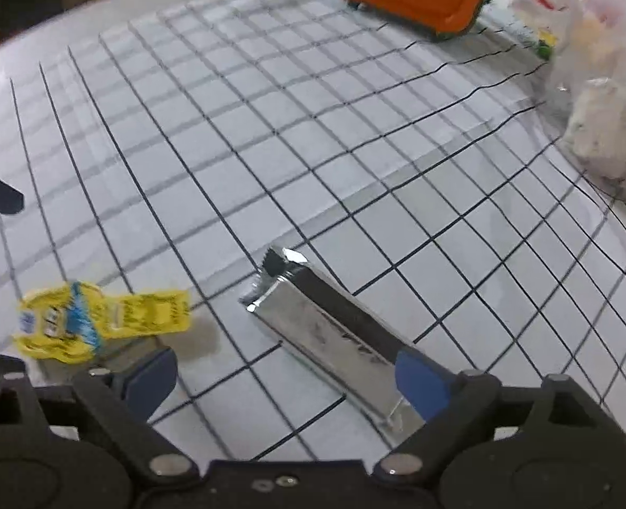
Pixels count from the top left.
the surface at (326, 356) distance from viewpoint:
0.207 m.
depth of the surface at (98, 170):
0.266 m.
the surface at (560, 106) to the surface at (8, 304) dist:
0.544 m.
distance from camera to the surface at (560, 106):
0.352 m.
